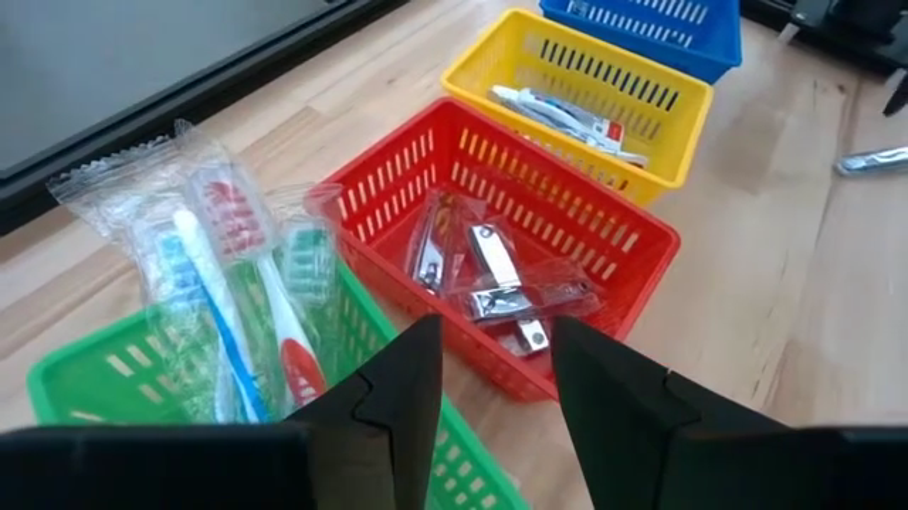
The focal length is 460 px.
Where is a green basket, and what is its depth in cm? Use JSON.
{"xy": [100, 383], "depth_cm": 17.4}
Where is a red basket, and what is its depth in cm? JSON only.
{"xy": [575, 221], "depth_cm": 25.8}
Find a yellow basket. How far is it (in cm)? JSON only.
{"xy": [531, 54], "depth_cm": 34.8}
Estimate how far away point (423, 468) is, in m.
0.08
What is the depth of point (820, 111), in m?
0.41
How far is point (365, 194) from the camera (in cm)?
24.3
